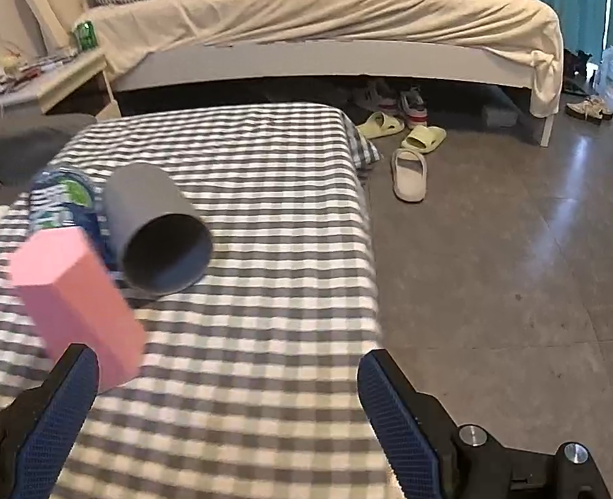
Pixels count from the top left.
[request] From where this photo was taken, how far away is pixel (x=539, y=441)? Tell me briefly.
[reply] In camera coordinates, pixel (x=539, y=441) has a depth of 0.653 m.
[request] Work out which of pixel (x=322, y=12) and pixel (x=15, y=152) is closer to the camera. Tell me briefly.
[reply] Between pixel (x=322, y=12) and pixel (x=15, y=152), the one closer to the camera is pixel (x=15, y=152).
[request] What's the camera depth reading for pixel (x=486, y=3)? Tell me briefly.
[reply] The camera is separated from pixel (x=486, y=3) by 1.166 m.
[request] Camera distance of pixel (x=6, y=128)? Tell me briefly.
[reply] From the viewpoint of this photo, pixel (x=6, y=128) is 0.764 m away.
